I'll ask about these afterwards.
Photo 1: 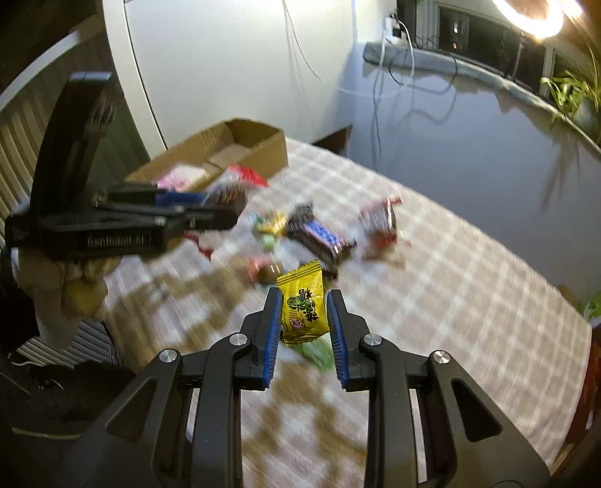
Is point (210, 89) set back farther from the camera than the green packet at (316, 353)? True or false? True
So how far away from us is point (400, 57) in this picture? 46.4 centimetres
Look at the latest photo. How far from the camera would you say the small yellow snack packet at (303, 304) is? 11.2 centimetres
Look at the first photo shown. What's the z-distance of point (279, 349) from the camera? 19.1 centimetres
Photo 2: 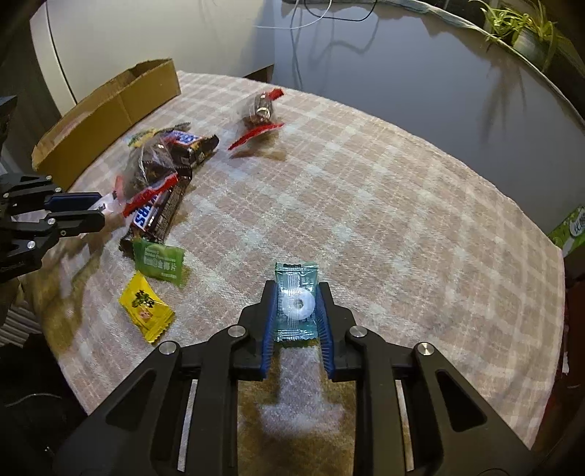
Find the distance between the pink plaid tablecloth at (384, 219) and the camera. 15.9 centimetres
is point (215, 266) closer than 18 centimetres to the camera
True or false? True
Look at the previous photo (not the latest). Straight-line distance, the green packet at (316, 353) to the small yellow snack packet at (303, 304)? 9.7 centimetres
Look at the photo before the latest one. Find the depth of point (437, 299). 20.8 centimetres
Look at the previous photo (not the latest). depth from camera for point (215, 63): 34.3 centimetres
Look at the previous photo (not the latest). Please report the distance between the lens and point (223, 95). 40.6 centimetres
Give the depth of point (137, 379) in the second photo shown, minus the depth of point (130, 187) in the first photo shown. -10.7 centimetres
